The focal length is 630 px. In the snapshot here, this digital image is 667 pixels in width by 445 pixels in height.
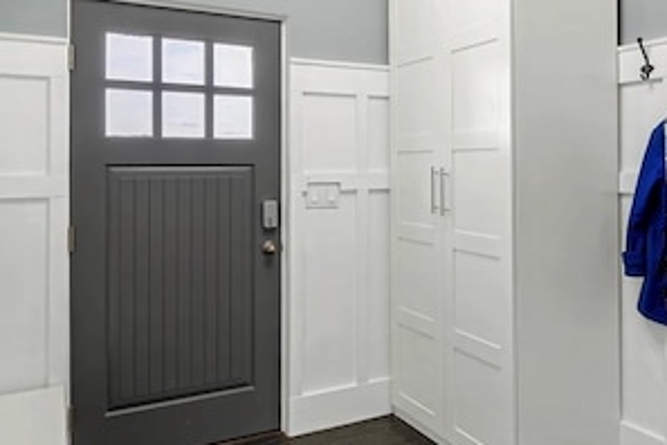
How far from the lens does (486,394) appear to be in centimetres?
260

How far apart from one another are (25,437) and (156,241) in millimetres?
936

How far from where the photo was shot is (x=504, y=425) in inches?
98.0

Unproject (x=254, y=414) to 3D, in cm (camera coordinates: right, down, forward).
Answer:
(-35, 91, 319)

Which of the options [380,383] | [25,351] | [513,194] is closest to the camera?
[513,194]

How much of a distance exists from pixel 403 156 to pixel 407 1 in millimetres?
783

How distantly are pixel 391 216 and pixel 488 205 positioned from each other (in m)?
0.85

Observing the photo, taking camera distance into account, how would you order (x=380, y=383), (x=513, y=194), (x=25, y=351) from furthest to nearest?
(x=380, y=383) → (x=25, y=351) → (x=513, y=194)

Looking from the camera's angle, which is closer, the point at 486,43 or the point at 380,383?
the point at 486,43

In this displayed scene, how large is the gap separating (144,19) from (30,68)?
51 cm

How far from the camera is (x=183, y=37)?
9.66ft

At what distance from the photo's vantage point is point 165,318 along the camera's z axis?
302 centimetres

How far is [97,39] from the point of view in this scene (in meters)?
2.82

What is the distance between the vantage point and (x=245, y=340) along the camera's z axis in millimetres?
3159

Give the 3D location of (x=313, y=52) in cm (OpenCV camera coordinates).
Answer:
(-8, -86, 313)

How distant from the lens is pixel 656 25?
2.36m

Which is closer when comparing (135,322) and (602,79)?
(602,79)

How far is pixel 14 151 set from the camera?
2715 millimetres

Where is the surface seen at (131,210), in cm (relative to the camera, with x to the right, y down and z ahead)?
(-86, -7, 292)

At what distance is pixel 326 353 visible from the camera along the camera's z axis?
10.7ft

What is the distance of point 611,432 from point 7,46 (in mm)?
2951

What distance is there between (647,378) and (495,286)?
0.75 meters
